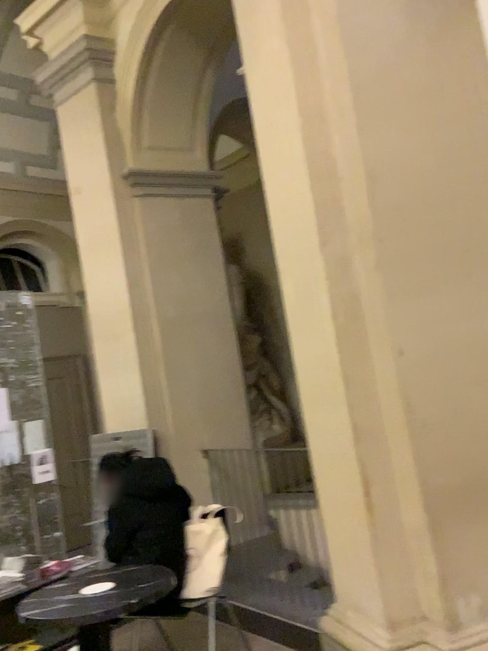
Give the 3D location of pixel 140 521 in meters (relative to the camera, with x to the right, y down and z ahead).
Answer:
(-0.52, 0.98, 3.36)

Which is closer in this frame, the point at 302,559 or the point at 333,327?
the point at 333,327

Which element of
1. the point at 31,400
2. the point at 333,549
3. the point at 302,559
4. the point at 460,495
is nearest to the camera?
the point at 460,495

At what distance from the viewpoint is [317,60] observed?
10.4 ft

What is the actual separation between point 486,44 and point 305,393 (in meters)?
1.92

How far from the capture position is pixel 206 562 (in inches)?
137

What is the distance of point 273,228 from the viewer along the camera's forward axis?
3.53 m

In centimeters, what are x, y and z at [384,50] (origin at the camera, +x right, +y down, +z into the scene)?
(65, -126, 312)

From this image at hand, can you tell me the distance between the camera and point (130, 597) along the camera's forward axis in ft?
8.61

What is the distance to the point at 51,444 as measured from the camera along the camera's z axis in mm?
4914

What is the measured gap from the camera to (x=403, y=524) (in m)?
2.98

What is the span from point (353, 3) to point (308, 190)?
873mm

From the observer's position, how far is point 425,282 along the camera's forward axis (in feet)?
9.95

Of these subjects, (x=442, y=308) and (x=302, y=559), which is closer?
(x=442, y=308)

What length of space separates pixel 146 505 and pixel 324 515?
906 mm

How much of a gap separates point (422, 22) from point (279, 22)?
68 centimetres

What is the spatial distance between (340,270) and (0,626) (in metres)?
3.12

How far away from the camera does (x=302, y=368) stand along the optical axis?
344cm

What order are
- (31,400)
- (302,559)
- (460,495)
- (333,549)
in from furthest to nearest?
(31,400) → (302,559) → (333,549) → (460,495)

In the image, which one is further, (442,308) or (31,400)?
(31,400)

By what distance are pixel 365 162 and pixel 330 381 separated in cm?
101

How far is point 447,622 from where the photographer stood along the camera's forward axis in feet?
9.41

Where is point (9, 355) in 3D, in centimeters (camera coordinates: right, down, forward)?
(-166, 22, 478)
